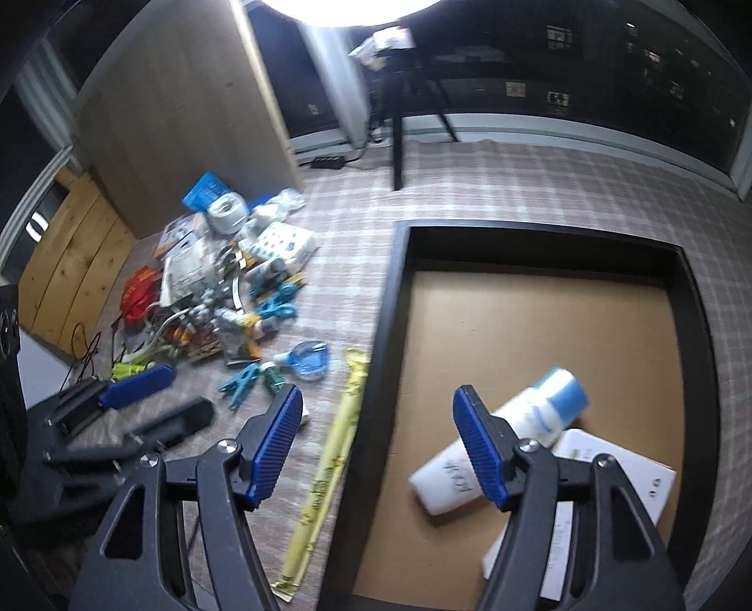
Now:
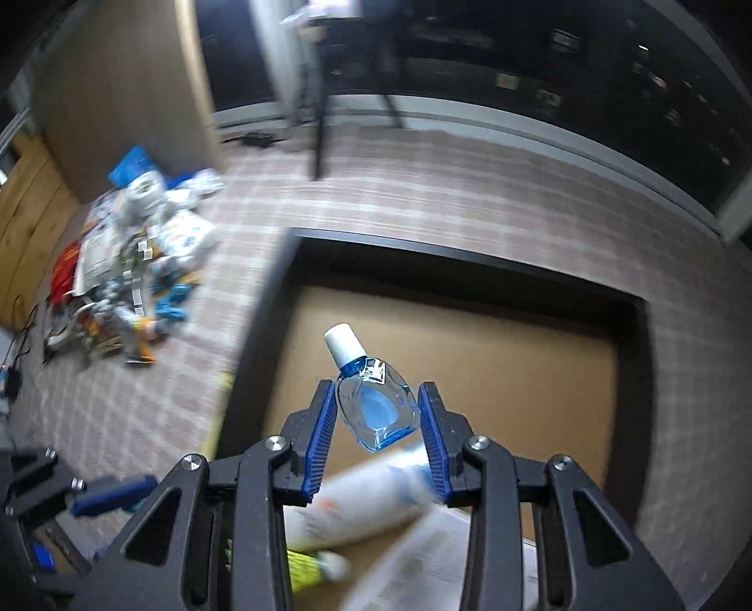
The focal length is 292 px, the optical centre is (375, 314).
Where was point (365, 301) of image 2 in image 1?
[467, 277]
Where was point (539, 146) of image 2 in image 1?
[569, 142]
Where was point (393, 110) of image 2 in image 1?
[448, 127]
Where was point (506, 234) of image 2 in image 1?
[563, 215]
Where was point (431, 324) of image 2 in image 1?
[523, 289]
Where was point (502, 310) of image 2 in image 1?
[574, 272]
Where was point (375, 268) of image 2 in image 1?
[472, 249]
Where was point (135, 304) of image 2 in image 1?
[236, 307]
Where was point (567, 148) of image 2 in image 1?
[592, 140]
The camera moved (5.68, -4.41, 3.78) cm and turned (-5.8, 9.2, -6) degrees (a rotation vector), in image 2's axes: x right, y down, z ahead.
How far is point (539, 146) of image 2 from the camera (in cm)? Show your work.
In image 1: (569, 142)
Lens distortion: too large to triangulate
Depth: about 30.8 cm
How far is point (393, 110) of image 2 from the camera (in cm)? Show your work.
In image 1: (448, 127)
Lens distortion: too large to triangulate
Depth: about 30.4 cm
